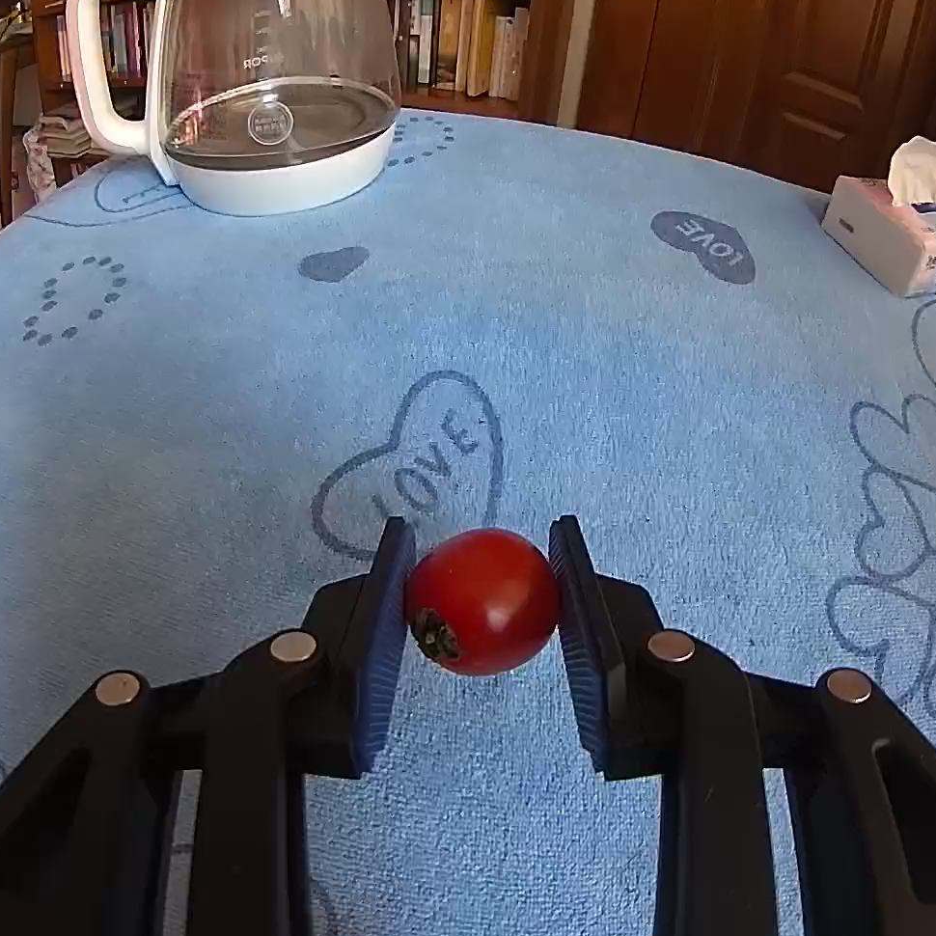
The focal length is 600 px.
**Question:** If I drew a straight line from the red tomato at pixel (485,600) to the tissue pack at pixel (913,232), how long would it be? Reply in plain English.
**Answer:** About 37.2 cm apart.

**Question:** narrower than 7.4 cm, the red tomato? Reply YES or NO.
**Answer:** YES

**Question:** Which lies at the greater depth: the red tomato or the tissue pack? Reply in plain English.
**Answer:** My answer is the tissue pack.

